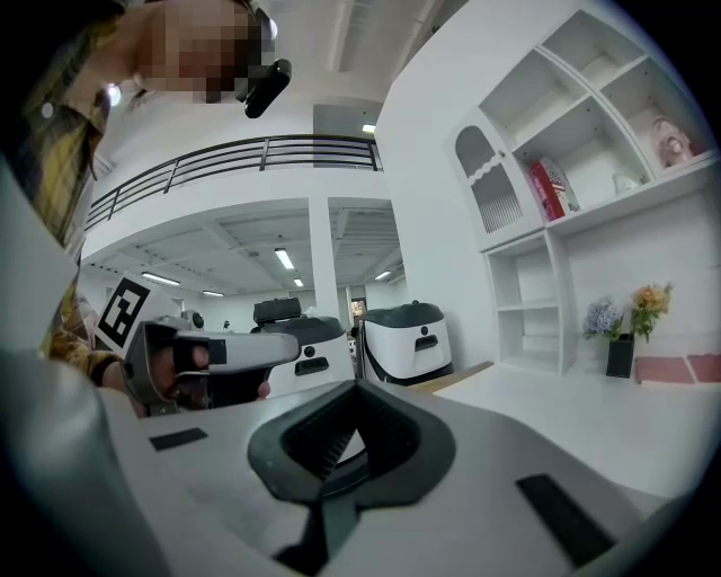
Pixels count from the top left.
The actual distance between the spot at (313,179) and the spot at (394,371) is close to 202.2 cm.
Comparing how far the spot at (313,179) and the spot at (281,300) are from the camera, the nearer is the spot at (281,300).
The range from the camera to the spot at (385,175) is 194.1 cm.
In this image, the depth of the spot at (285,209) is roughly 174.9 cm.
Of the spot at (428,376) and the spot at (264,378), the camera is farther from the spot at (428,376).
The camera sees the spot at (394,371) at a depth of 87.5 cm.
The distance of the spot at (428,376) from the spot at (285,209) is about 209.8 cm.
